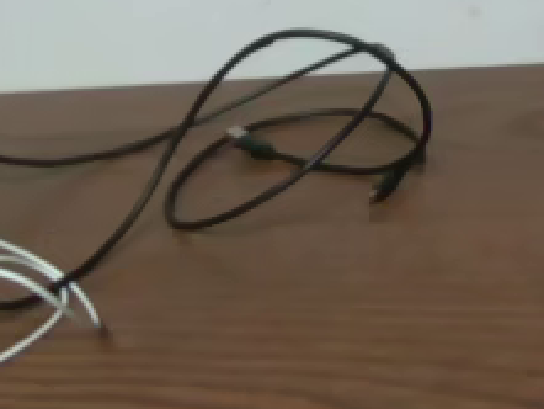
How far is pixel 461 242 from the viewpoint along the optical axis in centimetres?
40.7

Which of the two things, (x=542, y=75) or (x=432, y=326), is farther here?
(x=542, y=75)

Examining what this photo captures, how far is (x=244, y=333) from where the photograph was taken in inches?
14.67

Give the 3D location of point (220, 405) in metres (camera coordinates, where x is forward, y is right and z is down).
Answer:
(0.337, -0.020, 0.083)

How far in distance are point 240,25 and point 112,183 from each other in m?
0.17

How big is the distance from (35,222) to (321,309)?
0.20 m

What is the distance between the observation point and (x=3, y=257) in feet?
1.50

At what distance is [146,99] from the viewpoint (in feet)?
2.06

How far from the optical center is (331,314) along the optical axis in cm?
37.5

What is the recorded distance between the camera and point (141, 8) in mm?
625

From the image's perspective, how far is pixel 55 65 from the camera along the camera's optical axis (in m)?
0.66

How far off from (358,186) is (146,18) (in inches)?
10.00

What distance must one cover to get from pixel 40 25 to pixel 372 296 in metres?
0.40

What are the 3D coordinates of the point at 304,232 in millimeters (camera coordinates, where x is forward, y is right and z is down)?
(435, 19, 15)

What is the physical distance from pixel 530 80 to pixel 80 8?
1.133 ft

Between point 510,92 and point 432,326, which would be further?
point 510,92

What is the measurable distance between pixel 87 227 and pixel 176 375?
0.483ft

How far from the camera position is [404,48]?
0.60 meters

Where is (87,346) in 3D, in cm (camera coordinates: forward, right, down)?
(38.2, -8.3, 6.5)

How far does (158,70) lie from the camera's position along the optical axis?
64.9 cm
